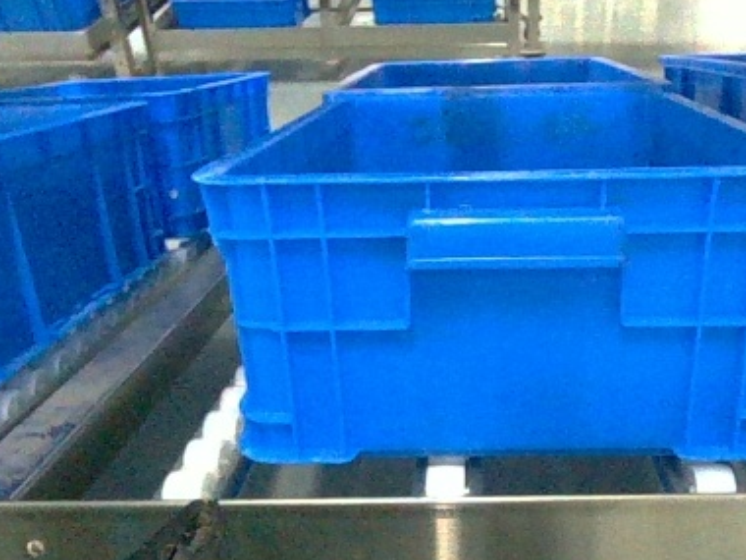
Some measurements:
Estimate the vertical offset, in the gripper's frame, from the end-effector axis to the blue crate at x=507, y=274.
Down 9.4 centimeters
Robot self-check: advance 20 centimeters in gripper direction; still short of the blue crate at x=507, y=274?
Yes
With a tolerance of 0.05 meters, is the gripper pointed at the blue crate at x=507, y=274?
No
